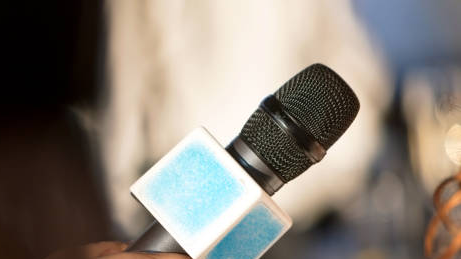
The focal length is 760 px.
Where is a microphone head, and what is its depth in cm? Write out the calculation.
Location: (310, 115)
Edges: (261, 159), (343, 80)
Span in the image = √((343 - 261)² + (159 - 80)²) = 114 px
Actual span ≈ 7.4 cm
Distance = focal length · actual span / span in the image = 760 · 7.4 / 114 = 49.3 cm
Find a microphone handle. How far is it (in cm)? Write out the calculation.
Location: (156, 241)
Edges: (134, 241), (186, 252)
Span in the image = √((186 - 134)² + (252 - 241)²) = 53 px
Actual span ≈ 3.5 cm
Distance = focal length · actual span / span in the image = 760 · 3.5 / 53 = 50.2 cm
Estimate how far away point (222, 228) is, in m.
0.472
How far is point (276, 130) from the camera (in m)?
0.492
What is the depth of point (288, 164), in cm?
49.3
